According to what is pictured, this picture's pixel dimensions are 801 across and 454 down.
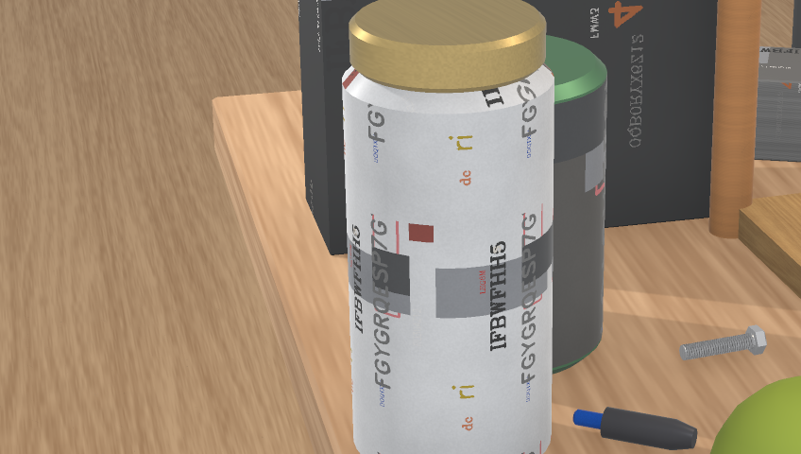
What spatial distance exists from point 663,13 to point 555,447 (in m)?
0.220

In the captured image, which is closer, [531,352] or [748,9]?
[531,352]

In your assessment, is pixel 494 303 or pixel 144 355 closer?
pixel 494 303

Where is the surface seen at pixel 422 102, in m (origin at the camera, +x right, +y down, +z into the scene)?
(0.007, -0.037, 0.646)

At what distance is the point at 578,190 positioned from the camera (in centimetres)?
75.0

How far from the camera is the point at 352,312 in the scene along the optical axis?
0.695 m

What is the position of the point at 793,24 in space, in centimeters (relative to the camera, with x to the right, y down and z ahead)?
(18.9, -9.7, 103.3)

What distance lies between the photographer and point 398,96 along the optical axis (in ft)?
2.132

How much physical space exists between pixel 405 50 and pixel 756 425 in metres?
0.151

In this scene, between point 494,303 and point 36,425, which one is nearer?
point 494,303

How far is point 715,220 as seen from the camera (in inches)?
34.92

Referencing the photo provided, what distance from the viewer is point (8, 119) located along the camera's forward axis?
3578mm

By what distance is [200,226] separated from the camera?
10.296 feet

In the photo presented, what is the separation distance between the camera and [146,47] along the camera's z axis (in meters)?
3.919

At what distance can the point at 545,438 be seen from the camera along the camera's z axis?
70.9cm

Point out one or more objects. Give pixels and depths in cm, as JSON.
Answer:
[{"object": "bolt", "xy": [726, 344], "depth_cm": 78.2}, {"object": "jar", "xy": [450, 227], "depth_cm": 65.8}]

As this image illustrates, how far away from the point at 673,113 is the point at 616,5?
5.5 centimetres

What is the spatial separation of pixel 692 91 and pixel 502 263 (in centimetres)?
24.2
